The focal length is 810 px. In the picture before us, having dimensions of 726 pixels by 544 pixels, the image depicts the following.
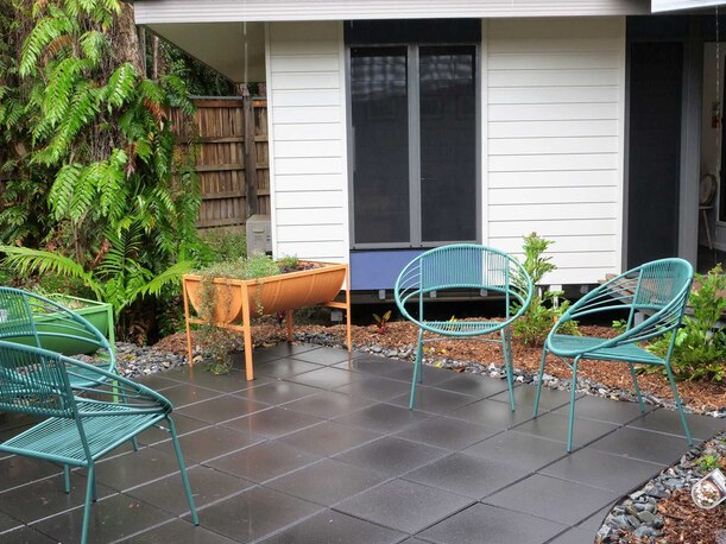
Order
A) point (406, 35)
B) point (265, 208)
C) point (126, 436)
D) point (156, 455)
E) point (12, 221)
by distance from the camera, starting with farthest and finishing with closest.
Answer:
point (265, 208) → point (12, 221) → point (406, 35) → point (156, 455) → point (126, 436)

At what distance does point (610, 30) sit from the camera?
6.60 m

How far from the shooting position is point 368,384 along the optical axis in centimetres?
511

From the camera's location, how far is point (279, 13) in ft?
19.6

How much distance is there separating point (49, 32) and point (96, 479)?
4.48m

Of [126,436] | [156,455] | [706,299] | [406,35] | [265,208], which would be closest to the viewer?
[126,436]

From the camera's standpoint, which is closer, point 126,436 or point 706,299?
point 126,436

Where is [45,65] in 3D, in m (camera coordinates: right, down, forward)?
(-2.90, -1.89, 7.36)

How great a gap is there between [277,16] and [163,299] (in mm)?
2706

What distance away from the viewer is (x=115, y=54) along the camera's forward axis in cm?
710

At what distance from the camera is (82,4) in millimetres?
6451

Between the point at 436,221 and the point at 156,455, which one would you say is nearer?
the point at 156,455

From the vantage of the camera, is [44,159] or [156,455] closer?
[156,455]

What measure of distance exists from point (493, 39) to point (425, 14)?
0.81 meters

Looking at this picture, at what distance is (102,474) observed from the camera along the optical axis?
12.0 feet

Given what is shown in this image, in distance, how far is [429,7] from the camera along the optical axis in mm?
6002

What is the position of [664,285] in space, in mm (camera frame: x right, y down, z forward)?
(1585, 71, 4283)

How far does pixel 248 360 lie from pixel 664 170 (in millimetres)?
3804

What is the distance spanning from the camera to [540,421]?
14.2 ft

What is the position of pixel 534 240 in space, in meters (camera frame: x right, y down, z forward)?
(1.27, -0.23, 6.05)

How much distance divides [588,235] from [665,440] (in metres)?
3.06

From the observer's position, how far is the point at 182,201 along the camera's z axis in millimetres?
7413

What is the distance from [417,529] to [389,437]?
1052 mm
